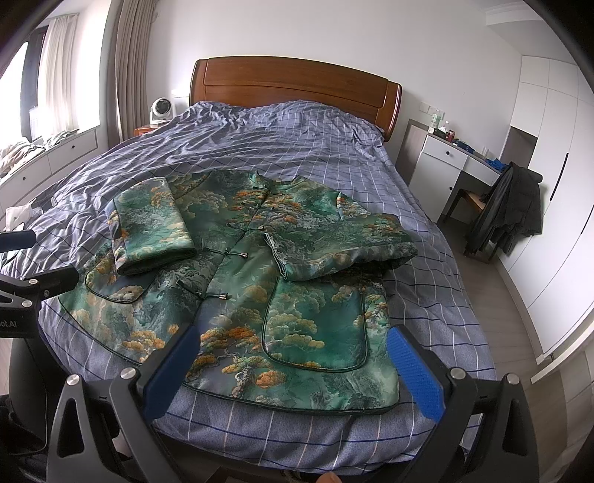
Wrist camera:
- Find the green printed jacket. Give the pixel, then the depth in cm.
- x=260, y=268, 35.7 cm
